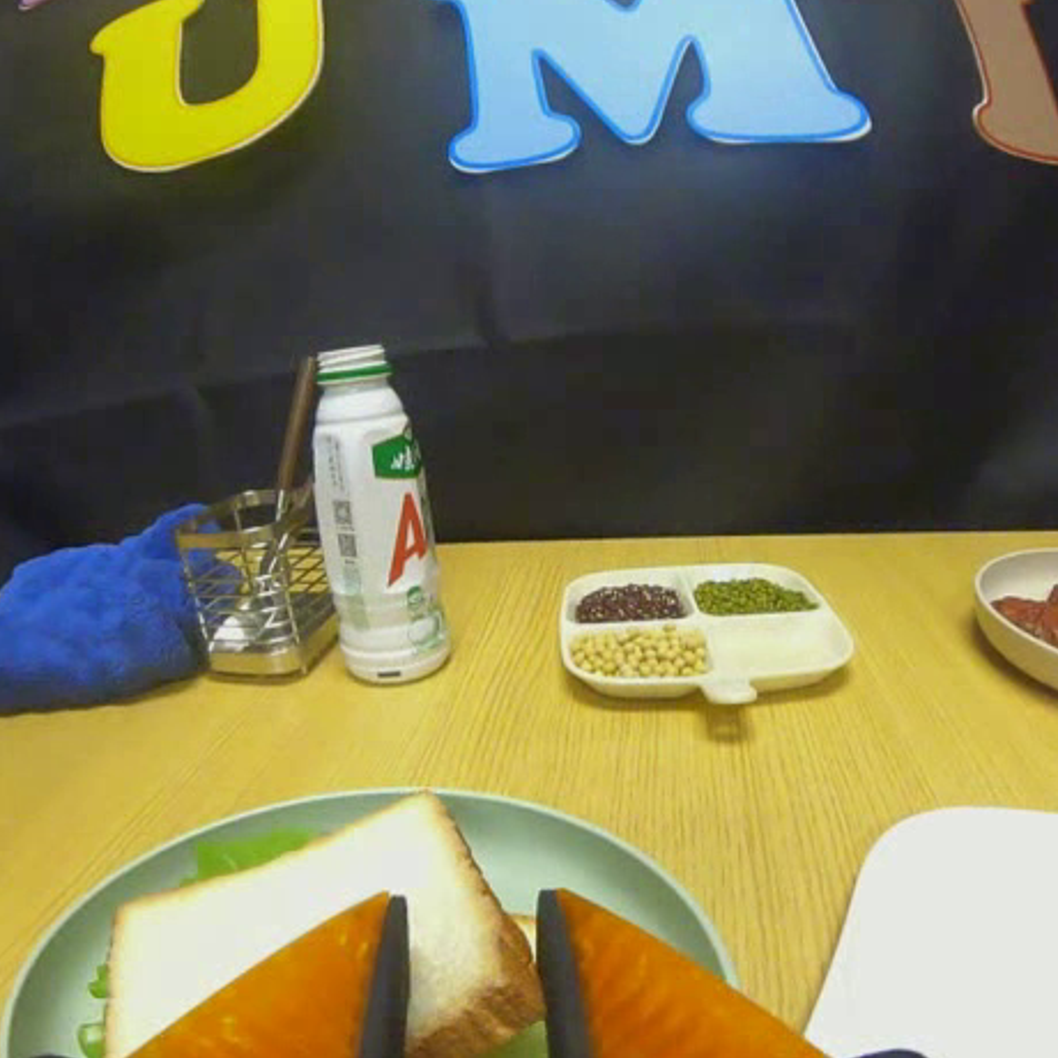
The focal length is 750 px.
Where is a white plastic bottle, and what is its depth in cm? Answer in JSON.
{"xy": [380, 520], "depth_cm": 38.8}
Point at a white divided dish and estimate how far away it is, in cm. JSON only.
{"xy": [707, 635], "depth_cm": 40.1}
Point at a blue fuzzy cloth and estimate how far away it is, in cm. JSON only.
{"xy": [83, 619], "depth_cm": 41.5}
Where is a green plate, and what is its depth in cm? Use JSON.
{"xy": [592, 859], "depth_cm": 22.3}
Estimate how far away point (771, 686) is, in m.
0.357
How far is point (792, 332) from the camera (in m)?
0.525
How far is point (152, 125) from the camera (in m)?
0.569
